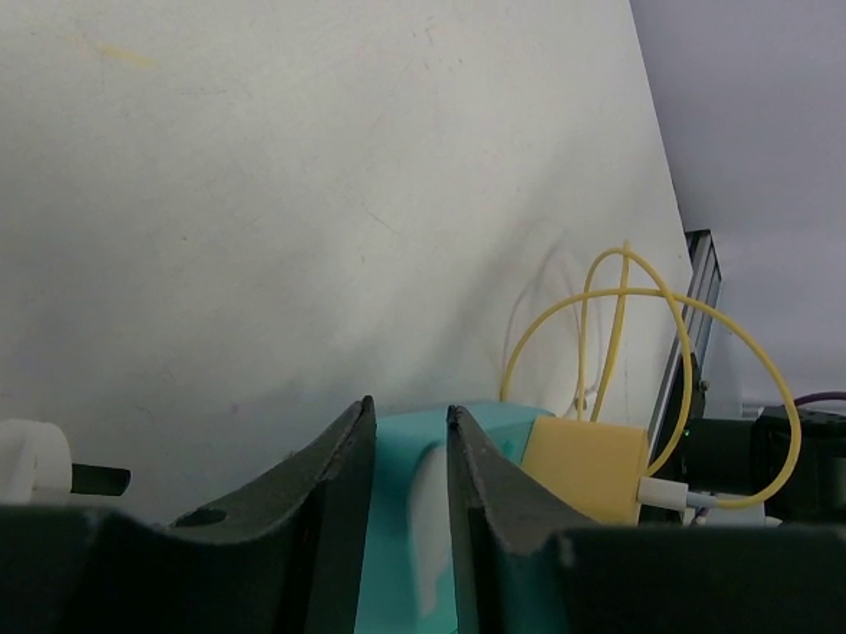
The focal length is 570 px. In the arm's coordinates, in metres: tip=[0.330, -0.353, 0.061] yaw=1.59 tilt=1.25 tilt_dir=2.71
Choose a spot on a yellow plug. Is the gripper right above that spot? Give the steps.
Yellow plug: pixel (593, 463)
Going straight down, the gripper lands at: (297, 416)
Gap right in the image ~ 0.080 m
Gap up in the image ~ -0.015 m
Image right, in the arm's axes = (cos(yaw), sin(yaw)) = (cos(1.59), sin(1.59)) = (-0.019, 1.000)
Image up, in the arm's axes = (-sin(yaw), cos(yaw)) = (-1.000, -0.019)
Move = gap right * image right + gap up * image up = 0.080 * (-0.019, 1.000) + (-0.015) * (-1.000, -0.019) = (0.013, 0.080) m
Goal = tip + move = (0.330, -0.353) + (0.013, 0.080) = (0.343, -0.273) m
Distance to move = sqrt(0.013**2 + 0.080**2) = 0.081 m
Lined up (within 0.02 m)? 0.081 >= 0.02, so no
